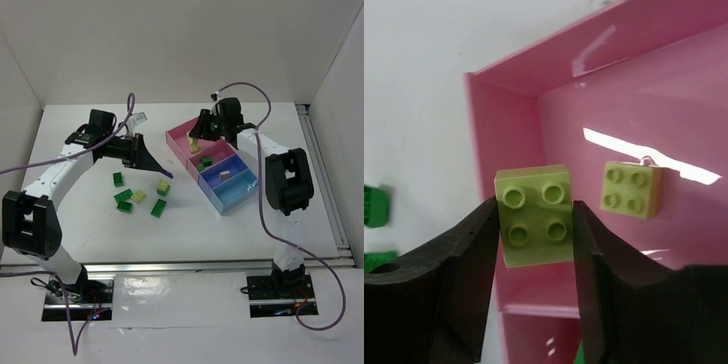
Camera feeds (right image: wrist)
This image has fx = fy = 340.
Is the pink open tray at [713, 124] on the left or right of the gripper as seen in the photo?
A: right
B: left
A
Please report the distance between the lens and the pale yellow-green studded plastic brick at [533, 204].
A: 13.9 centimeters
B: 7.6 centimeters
A
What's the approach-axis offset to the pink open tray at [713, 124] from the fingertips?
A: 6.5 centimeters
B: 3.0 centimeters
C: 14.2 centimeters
A
